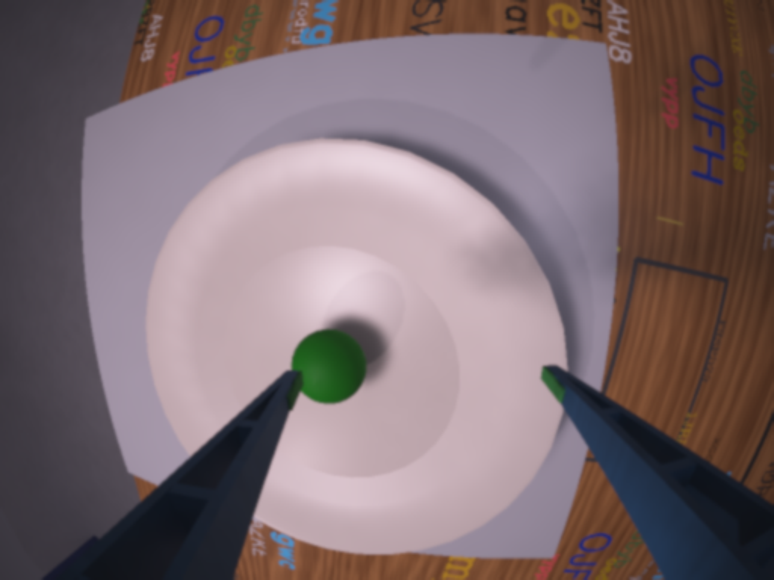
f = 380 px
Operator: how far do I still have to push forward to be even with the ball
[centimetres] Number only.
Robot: 7.0
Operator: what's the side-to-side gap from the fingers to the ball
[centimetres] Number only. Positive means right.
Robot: -3.7
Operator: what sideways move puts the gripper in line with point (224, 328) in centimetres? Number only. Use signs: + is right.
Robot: -11.5
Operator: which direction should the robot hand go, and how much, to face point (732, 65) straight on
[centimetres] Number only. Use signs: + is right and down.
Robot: +20.6, -15.1
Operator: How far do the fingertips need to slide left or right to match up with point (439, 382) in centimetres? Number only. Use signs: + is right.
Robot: +1.8
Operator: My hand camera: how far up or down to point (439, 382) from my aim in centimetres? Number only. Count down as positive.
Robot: +5.3
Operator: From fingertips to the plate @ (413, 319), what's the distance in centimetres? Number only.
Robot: 10.2
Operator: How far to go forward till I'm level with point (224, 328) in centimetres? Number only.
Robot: 12.4
